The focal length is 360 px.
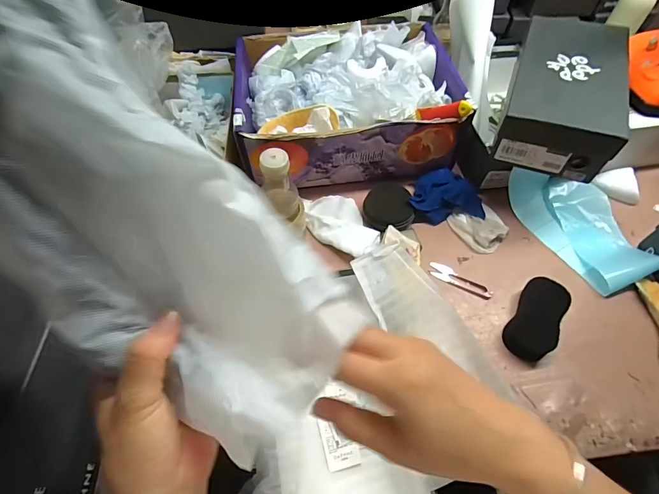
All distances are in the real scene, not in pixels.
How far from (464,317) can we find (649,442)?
262 mm

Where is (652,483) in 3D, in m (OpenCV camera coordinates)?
(0.629, 0.460, 0.696)

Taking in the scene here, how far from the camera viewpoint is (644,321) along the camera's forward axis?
53.6cm

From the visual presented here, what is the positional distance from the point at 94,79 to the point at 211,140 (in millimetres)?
559

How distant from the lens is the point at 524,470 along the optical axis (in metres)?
0.20

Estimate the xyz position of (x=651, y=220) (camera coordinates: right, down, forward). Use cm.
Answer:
(56.6, -4.7, 63.0)

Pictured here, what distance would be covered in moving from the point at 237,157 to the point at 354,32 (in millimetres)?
366

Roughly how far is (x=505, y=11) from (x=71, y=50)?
0.98m

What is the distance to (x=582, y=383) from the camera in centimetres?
49.5

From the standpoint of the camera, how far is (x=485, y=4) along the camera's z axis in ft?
2.12

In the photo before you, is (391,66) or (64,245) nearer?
(64,245)

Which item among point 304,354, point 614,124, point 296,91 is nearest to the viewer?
point 304,354

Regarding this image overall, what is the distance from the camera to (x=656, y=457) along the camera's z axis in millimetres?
698

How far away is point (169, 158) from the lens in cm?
19.0

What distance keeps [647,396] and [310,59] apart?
2.595 feet

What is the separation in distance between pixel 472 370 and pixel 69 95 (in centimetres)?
39.8

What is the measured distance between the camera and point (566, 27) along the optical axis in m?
0.61

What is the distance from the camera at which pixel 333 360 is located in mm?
209

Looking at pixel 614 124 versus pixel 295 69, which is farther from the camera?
pixel 295 69

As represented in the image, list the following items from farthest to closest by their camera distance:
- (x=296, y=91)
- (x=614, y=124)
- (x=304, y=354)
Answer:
(x=296, y=91)
(x=614, y=124)
(x=304, y=354)

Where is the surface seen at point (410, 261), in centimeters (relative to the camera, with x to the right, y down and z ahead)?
(10.6, 2.0, 46.9)

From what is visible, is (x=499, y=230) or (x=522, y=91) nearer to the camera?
(x=522, y=91)

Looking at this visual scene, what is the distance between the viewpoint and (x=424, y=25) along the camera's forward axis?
0.74 m
